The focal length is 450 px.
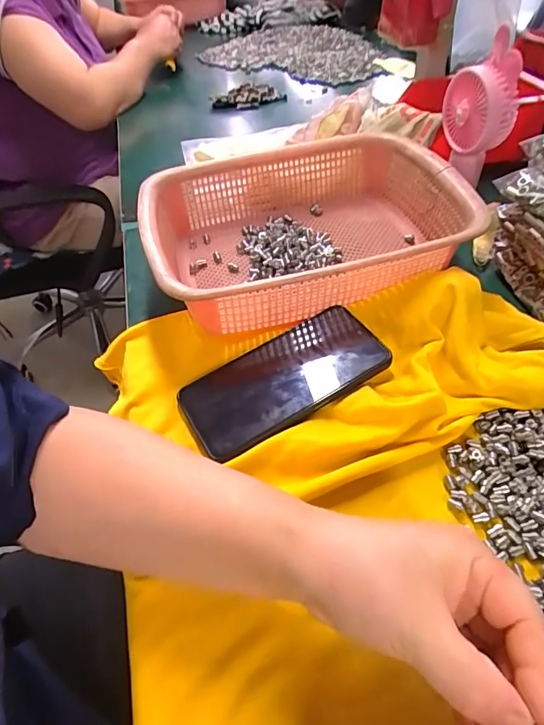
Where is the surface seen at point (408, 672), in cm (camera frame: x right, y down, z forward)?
(7.2, 16.3, 23.8)

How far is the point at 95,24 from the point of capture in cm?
111.3

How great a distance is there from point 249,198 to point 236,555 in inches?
16.09

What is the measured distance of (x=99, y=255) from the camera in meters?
1.062

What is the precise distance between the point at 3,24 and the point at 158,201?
55.4cm

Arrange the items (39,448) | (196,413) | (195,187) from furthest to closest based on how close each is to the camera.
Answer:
(195,187) → (196,413) → (39,448)

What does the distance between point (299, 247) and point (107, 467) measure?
1.003 feet

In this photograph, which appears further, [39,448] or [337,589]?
[39,448]

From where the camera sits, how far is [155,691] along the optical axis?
9.61 inches

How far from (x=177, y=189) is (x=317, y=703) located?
45.9 centimetres

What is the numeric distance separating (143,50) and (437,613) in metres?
1.067

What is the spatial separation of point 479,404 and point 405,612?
0.197m

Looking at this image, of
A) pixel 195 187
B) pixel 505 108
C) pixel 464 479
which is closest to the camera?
pixel 464 479

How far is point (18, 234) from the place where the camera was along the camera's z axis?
1.037 metres

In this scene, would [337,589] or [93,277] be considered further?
[93,277]

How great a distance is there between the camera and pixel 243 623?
0.261m

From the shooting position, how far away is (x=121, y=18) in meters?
1.104

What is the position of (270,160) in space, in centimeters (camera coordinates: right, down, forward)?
(-0.2, -21.8, 49.0)

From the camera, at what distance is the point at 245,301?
1.210 feet

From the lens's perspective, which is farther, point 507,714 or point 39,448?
point 39,448

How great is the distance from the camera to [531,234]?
391mm

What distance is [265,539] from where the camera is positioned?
212 mm

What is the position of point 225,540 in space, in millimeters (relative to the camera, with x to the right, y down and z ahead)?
(-23, 86, 220)
